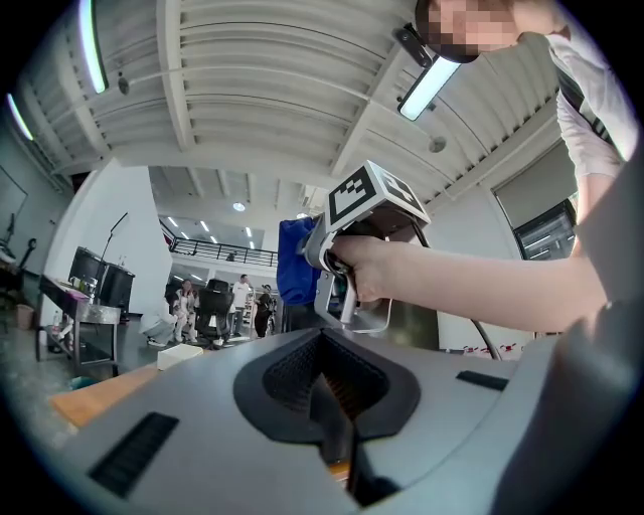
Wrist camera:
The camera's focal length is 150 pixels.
| depth difference (the point at (205, 185) farther than the cloth at (295, 263)) | 3.66 m. |
| the point at (277, 153)–the cloth at (295, 263) distance | 2.00 m. |
| the point at (313, 169) depth (from camera) | 1.79 m. |
